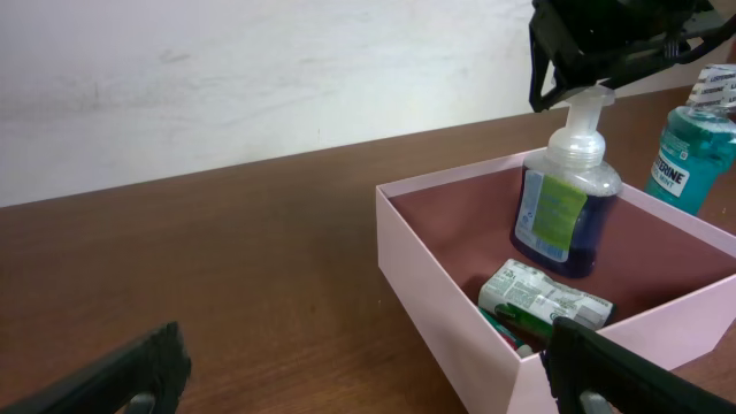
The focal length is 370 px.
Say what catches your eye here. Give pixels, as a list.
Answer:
- clear pump soap bottle (565, 207)

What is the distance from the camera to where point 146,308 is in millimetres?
348

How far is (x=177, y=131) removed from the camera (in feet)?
1.82

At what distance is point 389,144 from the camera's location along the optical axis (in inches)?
25.44

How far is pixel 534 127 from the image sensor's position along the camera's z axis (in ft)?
2.24

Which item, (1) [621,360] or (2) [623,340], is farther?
(2) [623,340]

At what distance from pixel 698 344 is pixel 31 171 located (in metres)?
0.76

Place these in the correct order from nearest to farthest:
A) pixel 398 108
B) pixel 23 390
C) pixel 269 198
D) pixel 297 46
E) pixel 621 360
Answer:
pixel 621 360, pixel 23 390, pixel 269 198, pixel 297 46, pixel 398 108

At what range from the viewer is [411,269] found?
290mm

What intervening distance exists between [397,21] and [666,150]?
40.6cm

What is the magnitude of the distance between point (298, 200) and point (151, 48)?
0.28 meters

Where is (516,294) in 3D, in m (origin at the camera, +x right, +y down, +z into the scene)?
(0.115, 0.068, 0.291)

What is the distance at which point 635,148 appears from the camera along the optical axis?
0.58 meters

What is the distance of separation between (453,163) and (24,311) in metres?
0.53

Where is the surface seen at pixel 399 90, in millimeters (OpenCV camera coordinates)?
(52, -200, 634)

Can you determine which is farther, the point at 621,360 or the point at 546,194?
the point at 546,194

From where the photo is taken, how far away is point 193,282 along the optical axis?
0.38 m

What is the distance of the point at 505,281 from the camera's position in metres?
0.30
